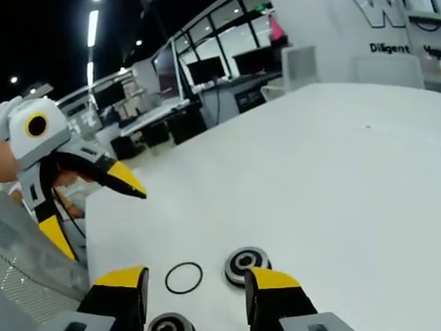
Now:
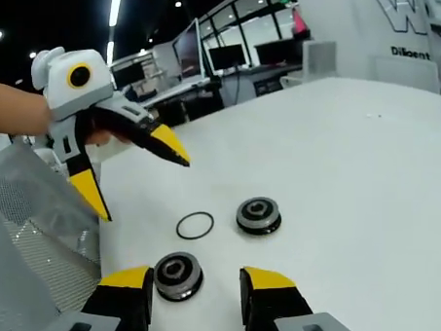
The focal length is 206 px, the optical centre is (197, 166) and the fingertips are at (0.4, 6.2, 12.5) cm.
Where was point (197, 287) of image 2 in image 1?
out of view
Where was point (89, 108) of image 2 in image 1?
[50, 154]
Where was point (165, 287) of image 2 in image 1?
out of view
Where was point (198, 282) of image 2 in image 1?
out of view
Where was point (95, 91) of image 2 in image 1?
[54, 138]
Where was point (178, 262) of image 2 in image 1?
[170, 324]
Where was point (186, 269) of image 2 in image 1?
out of view
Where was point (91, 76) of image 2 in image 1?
[48, 124]
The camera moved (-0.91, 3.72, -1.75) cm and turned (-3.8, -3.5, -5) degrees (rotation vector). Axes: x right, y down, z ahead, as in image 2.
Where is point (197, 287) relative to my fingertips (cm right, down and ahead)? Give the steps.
Match in image 1: out of view, so can't triangulate
Depth ~ 14.4 cm
Right of the camera ~ 0.0 cm
Down from the camera ~ 9.7 cm
Offset = (right, down, depth) - fingertips = (0.0, 9.7, 14.4) - (0.4, 6.2, 12.5) = (-0.4, 3.5, 1.9) cm
Between the fingers? no
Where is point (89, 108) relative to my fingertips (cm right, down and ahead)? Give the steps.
Match in image 1: (50, 154)
Lens distortion: too large to triangulate
Depth ~ 20.8 cm
Right of the camera ~ -12.5 cm
Down from the camera ~ -6.7 cm
Offset = (right, down, depth) - fingertips = (-12.5, -6.7, 20.8) - (0.4, 6.2, 12.5) = (-12.9, -12.9, 8.3) cm
Between the fingers? no
